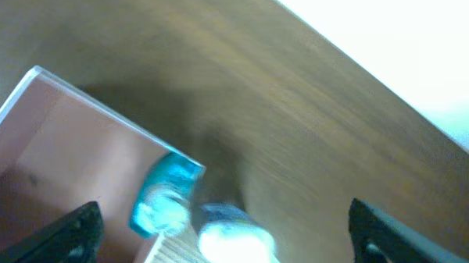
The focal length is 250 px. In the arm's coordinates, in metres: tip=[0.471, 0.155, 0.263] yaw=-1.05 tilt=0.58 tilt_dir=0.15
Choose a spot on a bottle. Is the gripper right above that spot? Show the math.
Bottle: pixel (160, 212)
Where the gripper would land: (178, 174)
Gap right in the picture: about -0.017 m
Gap up in the picture: about -0.029 m
Picture right, in the arm's axes = (cos(yaw), sin(yaw)) = (cos(-1.05), sin(-1.05)) = (0.498, -0.867)
Picture up, in the arm's axes = (-sin(yaw), cos(yaw)) = (0.867, 0.498)
Move = gap right * picture right + gap up * picture up = -0.017 * (0.498, -0.867) + (-0.029) * (0.867, 0.498) = (-0.034, 0.000) m
Target = tip + move = (0.471, 0.155) + (-0.034, 0.000) = (0.437, 0.155) m
Distance to move = sqrt((-0.034)^2 + 0.000^2) = 0.034 m
Lined up (within 0.02 m)? 0.034 >= 0.02, so no
